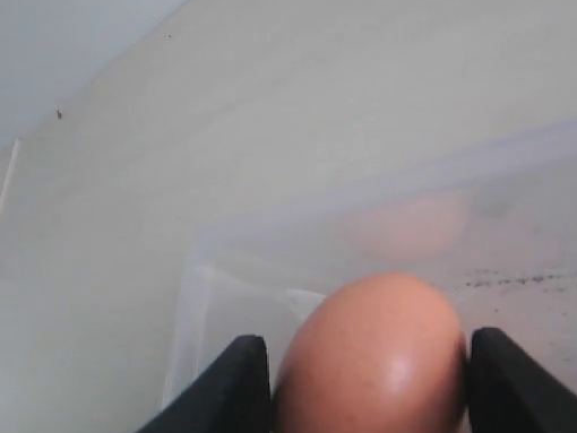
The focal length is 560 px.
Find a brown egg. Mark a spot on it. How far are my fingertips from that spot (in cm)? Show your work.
Where the fingertips would meet: at (367, 375), depth ≈ 12.0 cm
Brown egg: at (370, 396), depth ≈ 10.6 cm
Ahead = object depth - fingertip depth = 10.6 - 12.0 = -1.4 cm
Right of the fingertips ≈ 0.0 cm
Down from the fingertips ≈ 0.0 cm
Straight-line distance = √(ahead² + right² + down²) = √((-1.4)² + 0.0² + 0.0²) = 1.4 cm
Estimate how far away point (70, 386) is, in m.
0.321
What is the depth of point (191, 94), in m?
0.326
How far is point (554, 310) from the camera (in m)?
0.142
